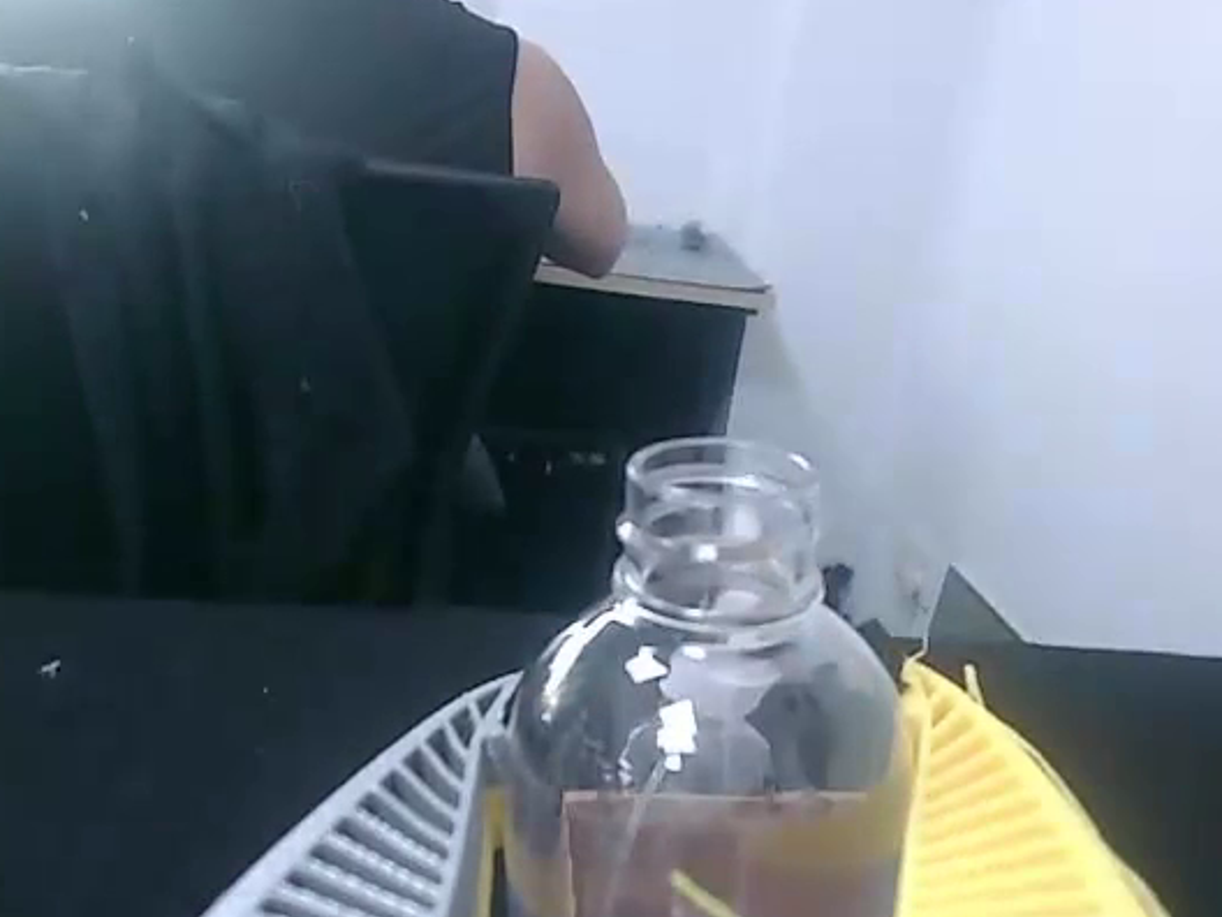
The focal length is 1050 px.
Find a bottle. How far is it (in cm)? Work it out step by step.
Pixel: (704, 751)
Edge pixels: (498, 760), (908, 760)
Size in pixels = 908 - 498 = 410 px
Actual size: about 4.3 cm
Distance from the camera = focal length * actual size / size in pixels = 1050 * 4.3 / 410 = 11.0 cm
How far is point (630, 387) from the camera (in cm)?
163.4
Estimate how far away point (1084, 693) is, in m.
0.508
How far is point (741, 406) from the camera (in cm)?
175.4
